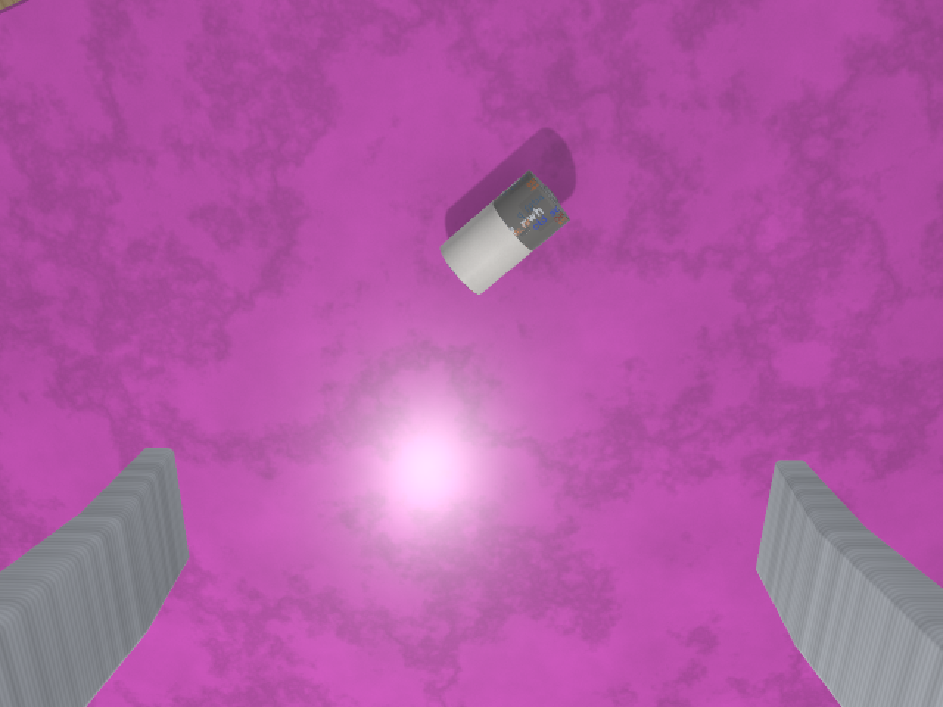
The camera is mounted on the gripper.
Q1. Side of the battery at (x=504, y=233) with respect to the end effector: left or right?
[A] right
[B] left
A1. [A]

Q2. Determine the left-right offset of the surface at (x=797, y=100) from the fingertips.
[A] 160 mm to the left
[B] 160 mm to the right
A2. [B]

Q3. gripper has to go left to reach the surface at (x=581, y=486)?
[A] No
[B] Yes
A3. [A]

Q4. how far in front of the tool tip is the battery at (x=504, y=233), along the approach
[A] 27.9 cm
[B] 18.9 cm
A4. [A]

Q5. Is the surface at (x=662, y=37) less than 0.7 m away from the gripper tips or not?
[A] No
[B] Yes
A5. [B]

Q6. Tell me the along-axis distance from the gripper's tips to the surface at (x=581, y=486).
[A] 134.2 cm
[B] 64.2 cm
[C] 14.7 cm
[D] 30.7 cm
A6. [D]

